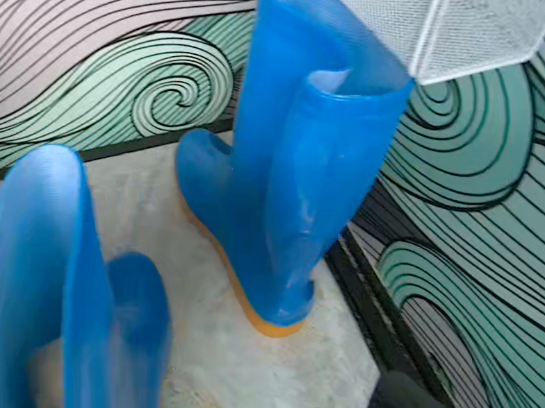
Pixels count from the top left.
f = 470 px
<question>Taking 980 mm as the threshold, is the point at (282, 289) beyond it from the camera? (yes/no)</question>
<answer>No.</answer>
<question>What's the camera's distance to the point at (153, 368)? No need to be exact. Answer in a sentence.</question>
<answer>The depth is 408 mm.</answer>
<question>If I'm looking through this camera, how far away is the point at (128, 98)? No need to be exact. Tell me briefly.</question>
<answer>Estimated at 588 mm.</answer>
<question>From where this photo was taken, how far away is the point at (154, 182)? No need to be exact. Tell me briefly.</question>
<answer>Close to 566 mm.</answer>
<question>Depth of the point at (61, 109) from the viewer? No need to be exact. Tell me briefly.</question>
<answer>Approximately 557 mm.</answer>
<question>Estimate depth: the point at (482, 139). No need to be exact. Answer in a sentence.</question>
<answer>It's roughly 393 mm from the lens.</answer>
